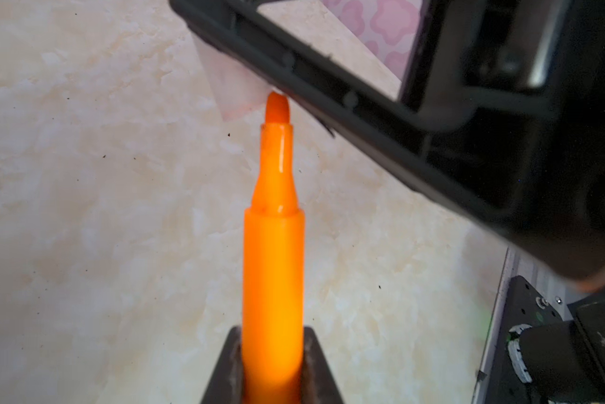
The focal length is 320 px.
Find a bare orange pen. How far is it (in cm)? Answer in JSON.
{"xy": [267, 390], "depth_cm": 6.7}
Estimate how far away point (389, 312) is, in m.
0.310
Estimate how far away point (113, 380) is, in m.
0.202
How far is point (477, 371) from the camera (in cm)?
31.5
